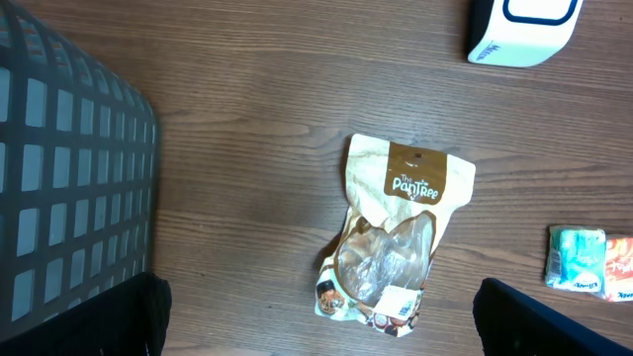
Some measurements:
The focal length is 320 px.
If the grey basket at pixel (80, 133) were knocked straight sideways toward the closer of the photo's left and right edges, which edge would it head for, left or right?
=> left
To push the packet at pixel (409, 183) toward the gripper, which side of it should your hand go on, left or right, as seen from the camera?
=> right
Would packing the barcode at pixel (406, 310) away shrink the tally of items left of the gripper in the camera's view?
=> no
